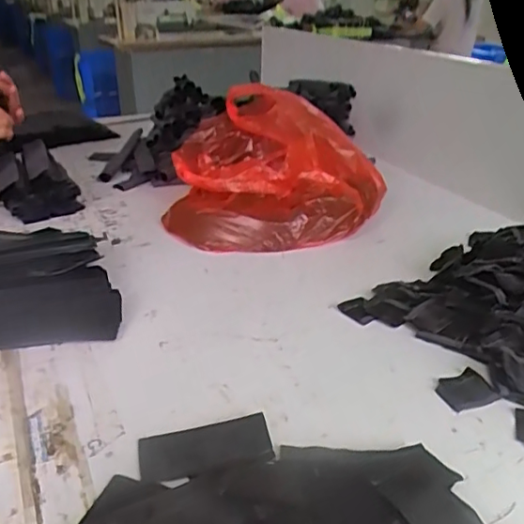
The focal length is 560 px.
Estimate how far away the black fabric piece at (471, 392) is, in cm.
57.3
